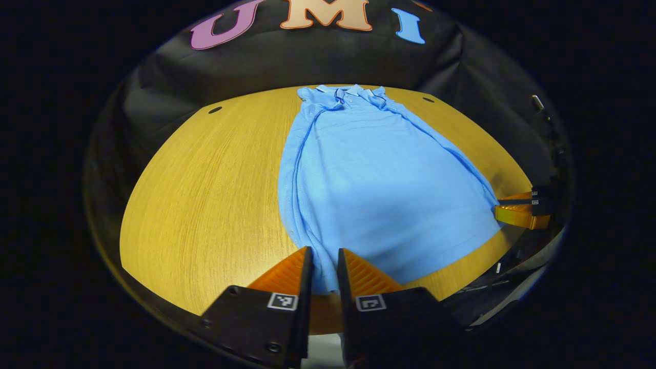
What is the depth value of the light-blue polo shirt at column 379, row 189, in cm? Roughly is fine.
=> 19
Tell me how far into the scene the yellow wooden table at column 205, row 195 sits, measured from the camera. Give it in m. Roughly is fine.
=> 0.18
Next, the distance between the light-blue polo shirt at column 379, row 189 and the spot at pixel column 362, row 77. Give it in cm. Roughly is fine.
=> 60
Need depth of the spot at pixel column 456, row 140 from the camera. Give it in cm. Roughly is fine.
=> 28
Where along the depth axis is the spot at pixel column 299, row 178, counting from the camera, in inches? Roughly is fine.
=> 8
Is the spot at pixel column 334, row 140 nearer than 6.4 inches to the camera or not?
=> No.
